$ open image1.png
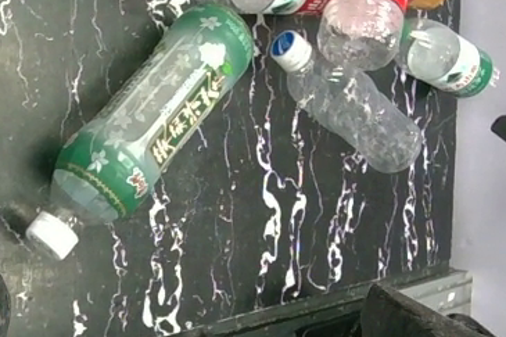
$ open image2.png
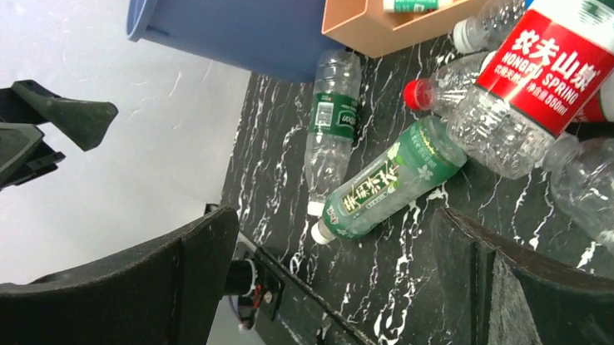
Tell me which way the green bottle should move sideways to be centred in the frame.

left

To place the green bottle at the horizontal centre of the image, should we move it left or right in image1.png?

right

